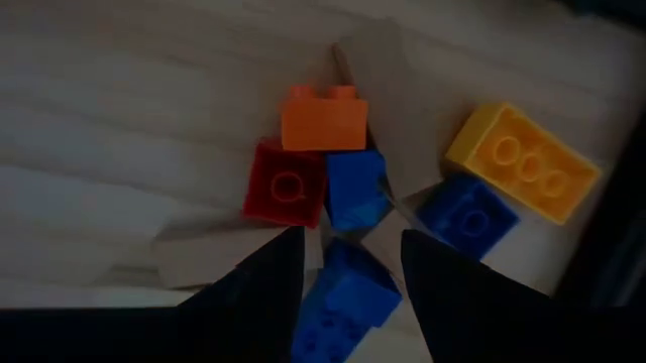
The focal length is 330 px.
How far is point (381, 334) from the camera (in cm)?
19.5
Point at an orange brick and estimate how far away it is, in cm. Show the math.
Pixel: (324, 121)
Edges: (282, 118), (365, 118)
Size in the image = 365 − 282 = 83 px
Physical size ≈ 3.2 cm
Distance from the camera = focal length × physical size ÷ size in the image = 330 × 3.2 ÷ 83 = 12.7 cm
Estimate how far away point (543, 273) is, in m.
0.20
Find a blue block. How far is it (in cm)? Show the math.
Pixel: (357, 201)
Edges: (353, 153), (360, 227)
Size in the image = √((360 − 353)² + (227 − 153)²) = 74 px
Physical size ≈ 3.2 cm
Distance from the camera = focal length × physical size ÷ size in the image = 330 × 3.2 ÷ 74 = 14.3 cm
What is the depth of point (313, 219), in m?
0.14
